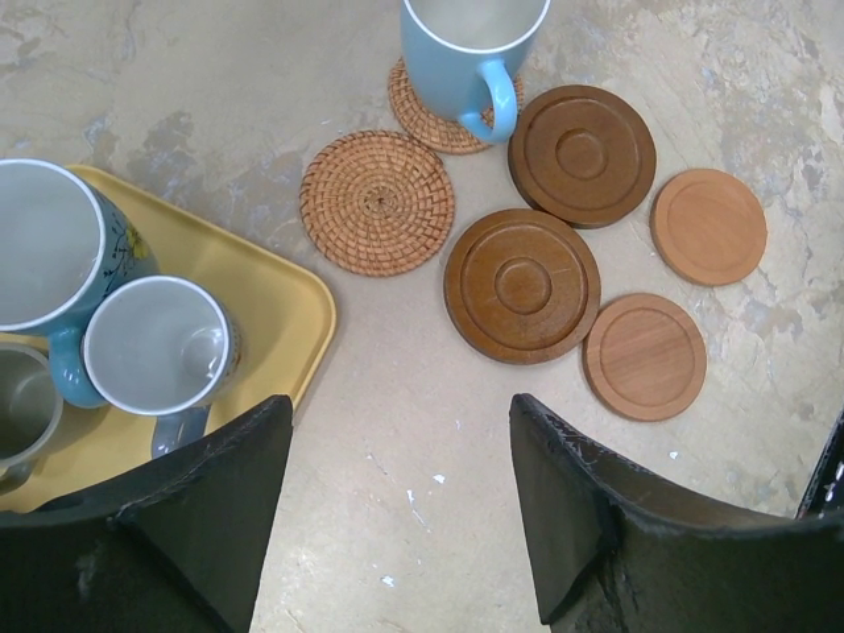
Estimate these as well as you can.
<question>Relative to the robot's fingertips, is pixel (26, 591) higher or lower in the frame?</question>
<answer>lower</answer>
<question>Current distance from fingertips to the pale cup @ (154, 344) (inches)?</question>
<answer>8.2 inches</answer>
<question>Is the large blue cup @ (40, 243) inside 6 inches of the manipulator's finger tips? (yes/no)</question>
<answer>no</answer>
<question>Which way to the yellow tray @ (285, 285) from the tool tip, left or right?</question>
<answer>left</answer>
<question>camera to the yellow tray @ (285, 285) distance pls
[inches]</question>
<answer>13.6 inches</answer>
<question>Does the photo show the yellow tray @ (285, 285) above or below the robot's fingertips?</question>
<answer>above</answer>
